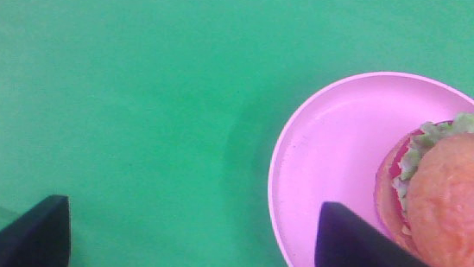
- How far is the plate at (319,159) displaced sideways from the gripper fingers? No need to be exact.
- right 10 centimetres
- Should the TCP slide left or right to align with the burger at (439,201)?
- right
- Given the gripper's current pointing direction, how far ahead of the fingertips is the plate at (319,159)? No need to be exact.
- roughly 21 centimetres
